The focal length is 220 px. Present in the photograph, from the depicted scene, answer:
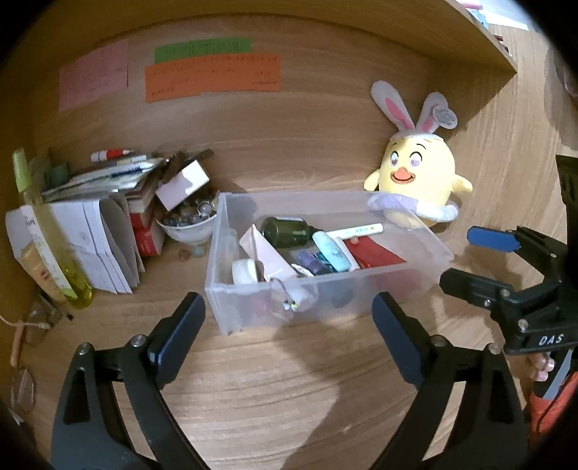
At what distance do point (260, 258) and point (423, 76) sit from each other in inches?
19.14

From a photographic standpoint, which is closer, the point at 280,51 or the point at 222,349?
the point at 222,349

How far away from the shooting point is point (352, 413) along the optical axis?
0.141 metres

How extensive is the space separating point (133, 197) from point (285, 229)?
20.0 centimetres

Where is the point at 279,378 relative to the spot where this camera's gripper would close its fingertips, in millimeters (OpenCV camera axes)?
(-9, 96, 40)

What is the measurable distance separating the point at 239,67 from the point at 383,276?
1.099 ft

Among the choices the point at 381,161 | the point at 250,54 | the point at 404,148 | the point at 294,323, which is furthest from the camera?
the point at 381,161

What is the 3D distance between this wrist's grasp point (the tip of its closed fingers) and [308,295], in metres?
0.062

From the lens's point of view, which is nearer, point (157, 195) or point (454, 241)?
point (157, 195)

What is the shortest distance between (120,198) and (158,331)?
210 mm

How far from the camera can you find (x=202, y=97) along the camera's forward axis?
26.6 cm

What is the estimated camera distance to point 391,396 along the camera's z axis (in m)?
0.150

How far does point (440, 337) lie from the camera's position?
66 mm

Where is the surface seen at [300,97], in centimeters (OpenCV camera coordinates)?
(1.8, -22.0, 30.9)

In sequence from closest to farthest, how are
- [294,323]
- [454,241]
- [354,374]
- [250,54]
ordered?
[354,374] < [294,323] < [250,54] < [454,241]

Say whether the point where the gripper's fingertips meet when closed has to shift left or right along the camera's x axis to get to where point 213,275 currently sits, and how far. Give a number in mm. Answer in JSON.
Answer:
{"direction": "left", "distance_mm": 60}

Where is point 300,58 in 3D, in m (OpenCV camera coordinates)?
(0.018, -0.277, 0.268)

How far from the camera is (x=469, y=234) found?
0.167 meters

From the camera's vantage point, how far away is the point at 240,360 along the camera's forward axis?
183 millimetres

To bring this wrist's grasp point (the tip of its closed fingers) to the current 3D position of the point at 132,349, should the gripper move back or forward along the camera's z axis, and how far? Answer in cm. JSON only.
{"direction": "back", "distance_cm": 7.1}

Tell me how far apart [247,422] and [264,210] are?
0.845 feet

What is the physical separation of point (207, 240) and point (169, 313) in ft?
0.427

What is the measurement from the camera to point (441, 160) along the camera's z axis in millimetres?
286

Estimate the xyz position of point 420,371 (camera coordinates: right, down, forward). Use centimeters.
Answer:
(4.7, 4.8, 5.7)

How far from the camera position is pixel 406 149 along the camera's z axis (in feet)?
1.031

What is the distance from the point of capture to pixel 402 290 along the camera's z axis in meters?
0.220

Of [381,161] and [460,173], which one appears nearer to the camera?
[460,173]
